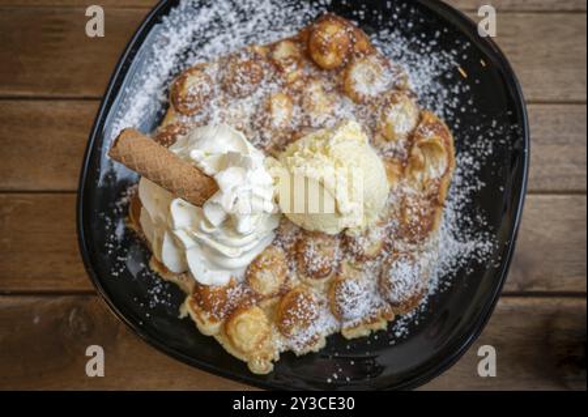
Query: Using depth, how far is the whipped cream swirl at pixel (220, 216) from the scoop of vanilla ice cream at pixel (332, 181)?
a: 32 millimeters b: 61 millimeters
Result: b
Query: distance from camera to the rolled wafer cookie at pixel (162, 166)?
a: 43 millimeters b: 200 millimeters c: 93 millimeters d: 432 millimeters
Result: d
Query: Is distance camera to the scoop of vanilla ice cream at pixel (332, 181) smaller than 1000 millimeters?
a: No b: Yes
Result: b
